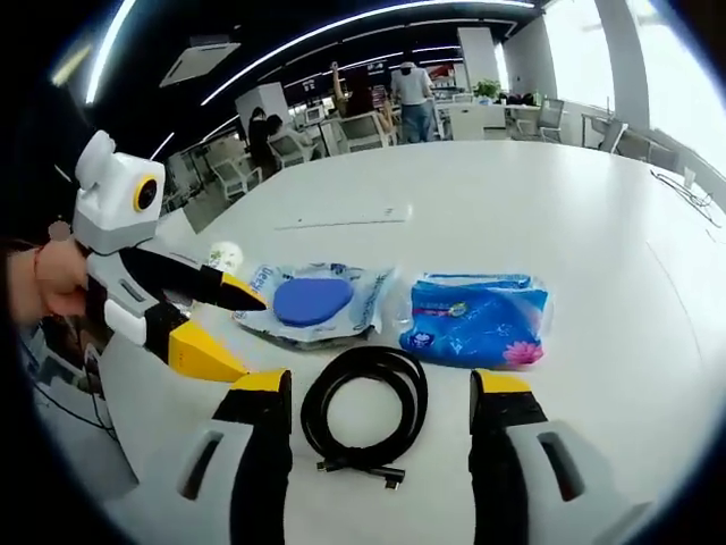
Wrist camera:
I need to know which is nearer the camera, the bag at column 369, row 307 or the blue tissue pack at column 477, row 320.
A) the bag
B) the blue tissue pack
B
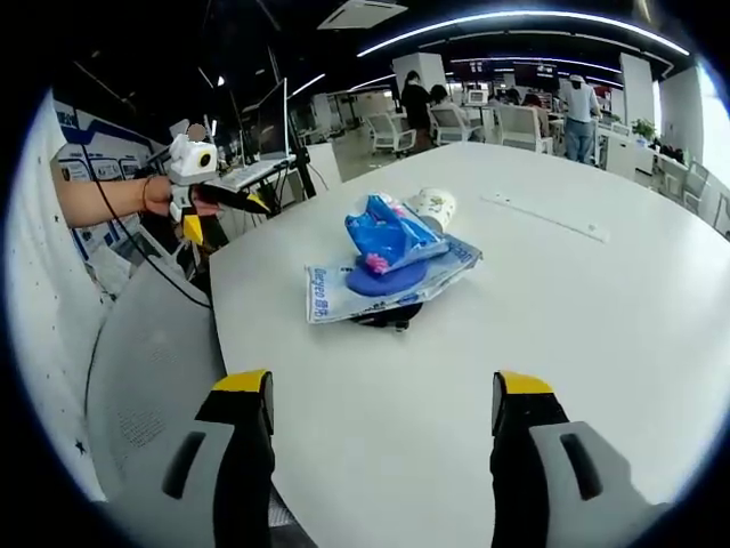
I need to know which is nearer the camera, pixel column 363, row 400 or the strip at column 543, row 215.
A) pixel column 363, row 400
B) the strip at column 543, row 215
A
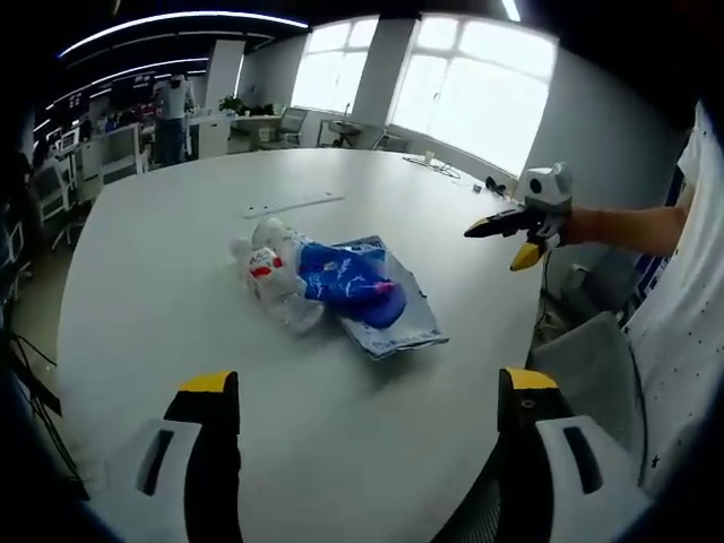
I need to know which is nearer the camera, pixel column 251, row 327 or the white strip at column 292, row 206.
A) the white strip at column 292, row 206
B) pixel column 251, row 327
B
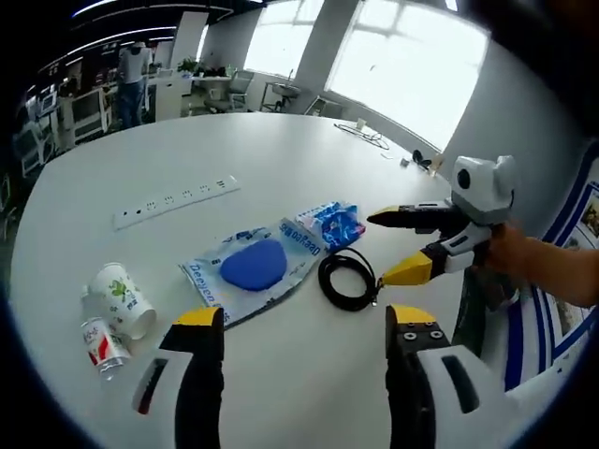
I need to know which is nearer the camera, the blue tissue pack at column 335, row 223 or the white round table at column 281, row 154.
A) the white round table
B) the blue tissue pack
B
